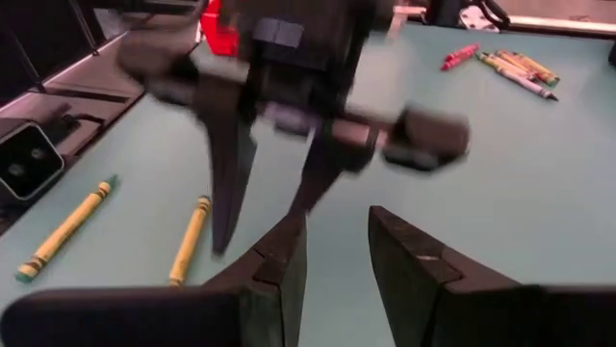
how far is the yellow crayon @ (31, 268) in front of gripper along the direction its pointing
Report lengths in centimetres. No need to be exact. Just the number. 6
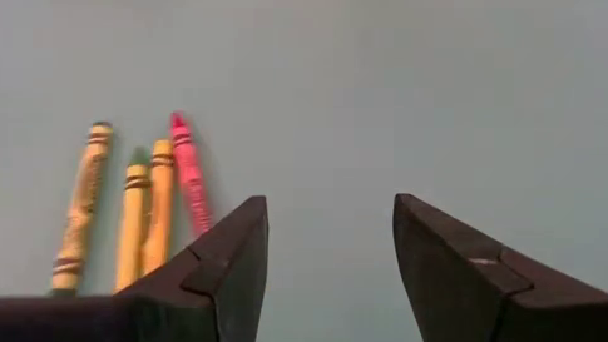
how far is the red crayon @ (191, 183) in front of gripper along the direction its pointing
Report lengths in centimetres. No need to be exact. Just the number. 6
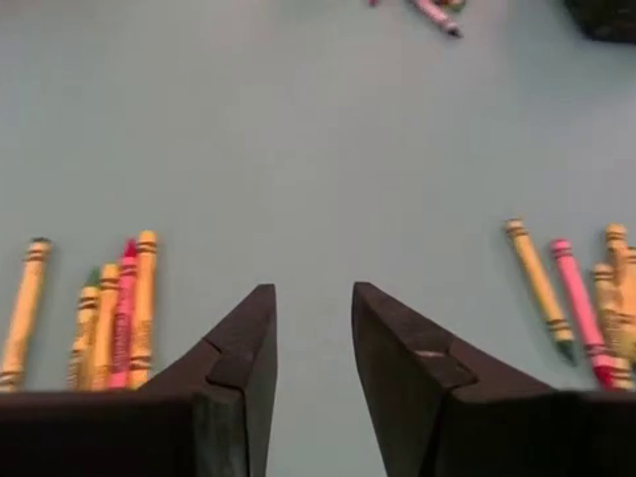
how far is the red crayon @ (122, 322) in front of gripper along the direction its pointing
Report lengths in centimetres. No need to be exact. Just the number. 8
